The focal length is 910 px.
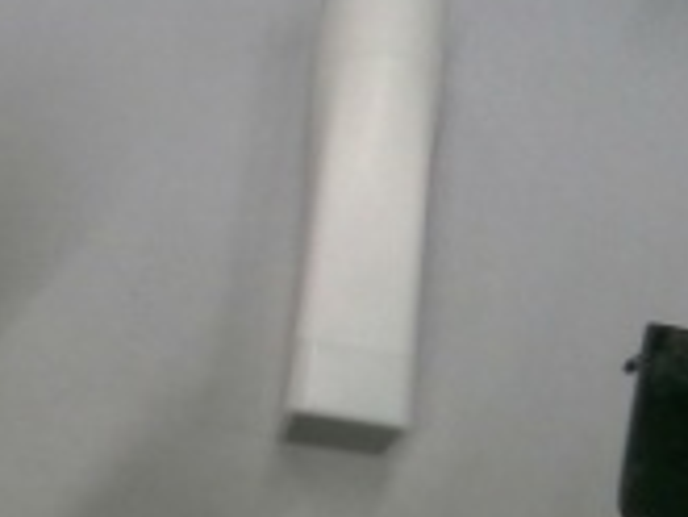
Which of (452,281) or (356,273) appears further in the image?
(452,281)

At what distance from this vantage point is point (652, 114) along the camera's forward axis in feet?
0.66

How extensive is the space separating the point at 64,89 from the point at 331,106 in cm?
5.7

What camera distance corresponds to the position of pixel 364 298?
0.488ft

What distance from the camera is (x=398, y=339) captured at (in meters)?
0.15

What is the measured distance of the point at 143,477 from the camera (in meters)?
0.15

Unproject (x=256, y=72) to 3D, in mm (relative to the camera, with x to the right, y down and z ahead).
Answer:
(-19, -38, 191)

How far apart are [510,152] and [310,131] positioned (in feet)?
0.15

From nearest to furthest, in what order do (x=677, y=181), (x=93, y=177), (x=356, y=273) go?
1. (x=356, y=273)
2. (x=93, y=177)
3. (x=677, y=181)

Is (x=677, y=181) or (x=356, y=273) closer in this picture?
(x=356, y=273)

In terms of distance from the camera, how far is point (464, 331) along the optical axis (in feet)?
0.56

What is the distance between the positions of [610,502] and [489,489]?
0.02 metres

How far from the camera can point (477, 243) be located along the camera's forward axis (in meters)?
0.18

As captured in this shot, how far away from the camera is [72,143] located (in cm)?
17.6

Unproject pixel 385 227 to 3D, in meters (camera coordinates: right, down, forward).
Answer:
(0.006, -0.005, 0.155)

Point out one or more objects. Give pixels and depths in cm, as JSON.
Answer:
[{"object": "tube", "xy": [369, 198], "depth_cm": 15.6}]

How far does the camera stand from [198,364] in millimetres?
160

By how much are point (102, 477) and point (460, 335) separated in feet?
0.23
